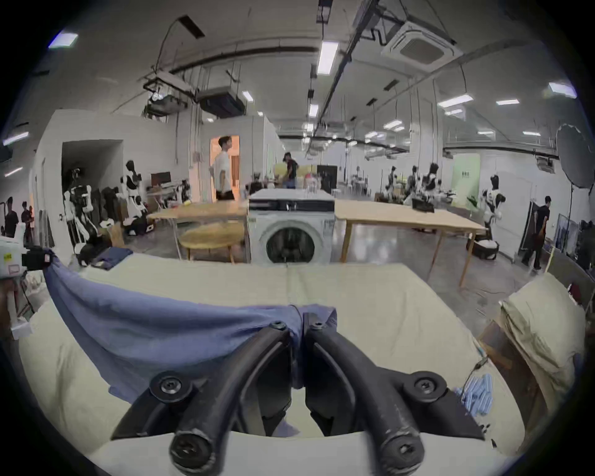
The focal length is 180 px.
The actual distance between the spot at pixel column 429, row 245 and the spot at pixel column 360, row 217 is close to 252 cm.
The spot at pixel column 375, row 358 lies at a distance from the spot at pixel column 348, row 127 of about 828 cm.
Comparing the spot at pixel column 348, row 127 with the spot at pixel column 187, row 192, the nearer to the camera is the spot at pixel column 187, row 192.
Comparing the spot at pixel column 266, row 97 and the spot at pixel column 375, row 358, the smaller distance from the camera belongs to the spot at pixel column 375, row 358.
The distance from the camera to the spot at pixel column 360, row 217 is 113 cm.
